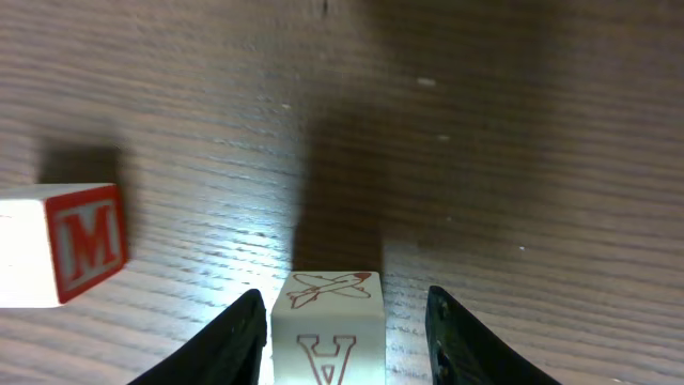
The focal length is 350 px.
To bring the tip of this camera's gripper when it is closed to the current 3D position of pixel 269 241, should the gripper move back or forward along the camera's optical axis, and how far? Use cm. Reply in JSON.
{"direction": "forward", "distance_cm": 2.1}

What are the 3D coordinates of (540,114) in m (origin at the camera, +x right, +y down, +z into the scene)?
(0.062, -0.024, 0.106)

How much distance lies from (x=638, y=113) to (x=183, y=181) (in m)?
0.145

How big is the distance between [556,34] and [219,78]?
0.104 metres

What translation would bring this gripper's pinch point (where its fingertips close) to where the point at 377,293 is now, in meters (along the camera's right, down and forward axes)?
(0.011, -0.007, 0.001)

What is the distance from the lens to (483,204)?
0.111 meters

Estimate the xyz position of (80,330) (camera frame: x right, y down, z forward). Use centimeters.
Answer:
(-9.4, 5.1, 12.4)

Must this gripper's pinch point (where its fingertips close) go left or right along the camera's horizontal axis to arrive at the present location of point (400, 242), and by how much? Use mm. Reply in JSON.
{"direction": "right", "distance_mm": 20}

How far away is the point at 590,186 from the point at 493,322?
54 mm

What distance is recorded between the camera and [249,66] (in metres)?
0.108

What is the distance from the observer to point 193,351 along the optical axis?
6.2 cm

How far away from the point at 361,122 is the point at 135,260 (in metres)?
0.091

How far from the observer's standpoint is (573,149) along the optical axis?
10.7 cm

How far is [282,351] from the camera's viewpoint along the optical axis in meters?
0.085

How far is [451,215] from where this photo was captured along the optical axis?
0.367ft

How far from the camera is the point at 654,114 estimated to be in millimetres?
105

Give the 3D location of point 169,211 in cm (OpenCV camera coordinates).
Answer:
(-5.7, 0.7, 11.6)

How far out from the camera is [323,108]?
0.358 feet

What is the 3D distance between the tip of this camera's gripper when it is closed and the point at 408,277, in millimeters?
32

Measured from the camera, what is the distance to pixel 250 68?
10.8 centimetres

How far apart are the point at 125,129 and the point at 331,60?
71 mm

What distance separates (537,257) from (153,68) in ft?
0.453
